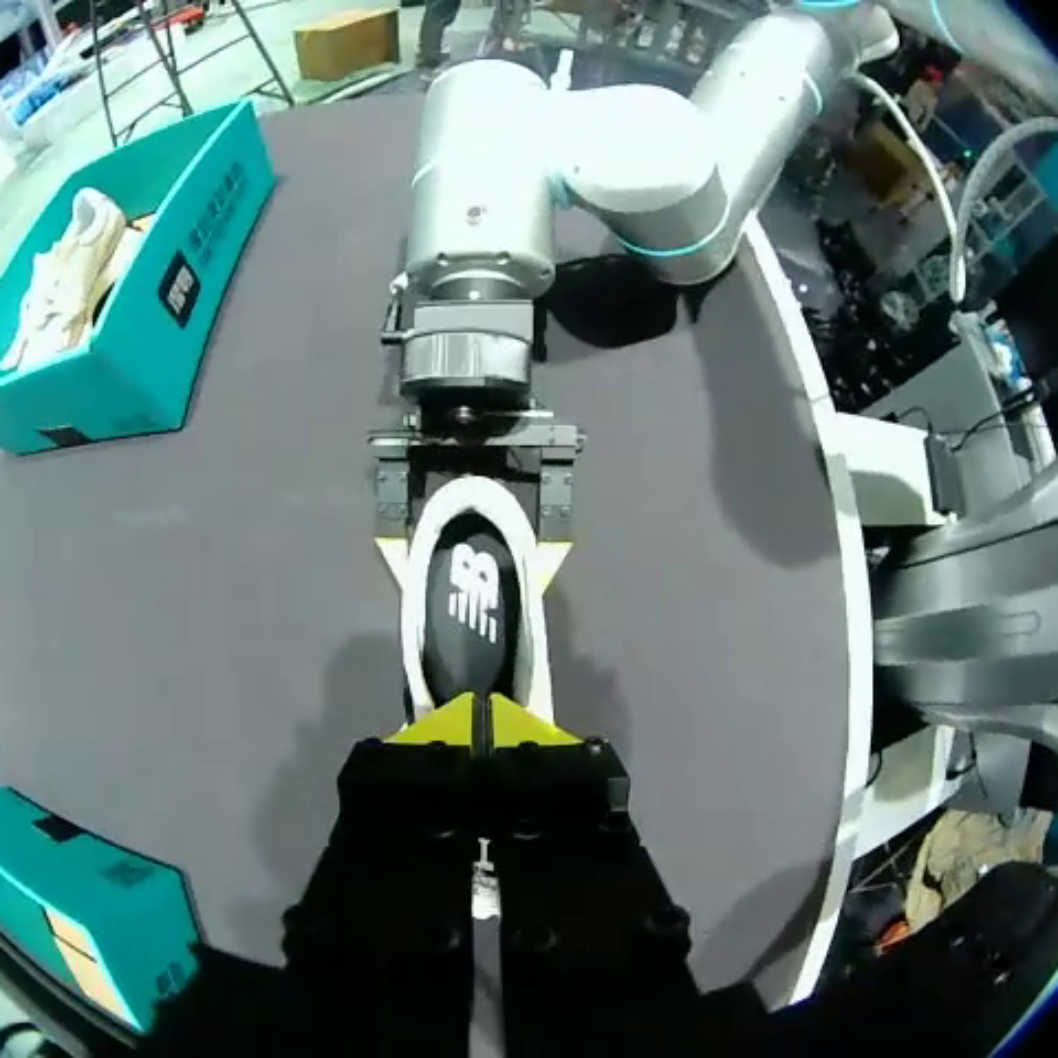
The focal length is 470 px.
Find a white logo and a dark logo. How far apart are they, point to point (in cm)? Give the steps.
White logo: at (472, 600), depth ≈ 28.4 cm
Dark logo: at (179, 287), depth ≈ 29.4 cm
Gap across the image ≈ 36.6 cm
Depth gap = 29.4 − 28.4 = 1.0 cm
Straight-line distance = √(gap across the image² + depth gap²) = √(36.6² + 1.0²) = 36.6 cm
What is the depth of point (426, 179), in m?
0.232
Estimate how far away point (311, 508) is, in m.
0.335
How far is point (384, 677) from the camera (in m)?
0.311
